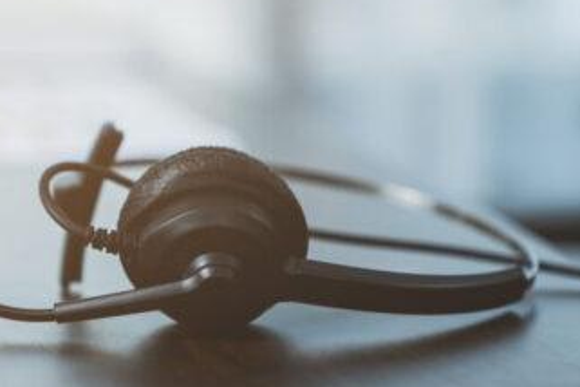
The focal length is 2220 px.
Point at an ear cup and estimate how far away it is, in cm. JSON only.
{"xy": [214, 225], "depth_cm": 63.0}
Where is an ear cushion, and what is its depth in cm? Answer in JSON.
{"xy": [219, 179], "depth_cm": 63.8}
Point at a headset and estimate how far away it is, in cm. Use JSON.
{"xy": [197, 234], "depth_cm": 63.2}
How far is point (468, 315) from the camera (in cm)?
67.8
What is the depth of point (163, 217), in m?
0.641
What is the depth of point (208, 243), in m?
0.633
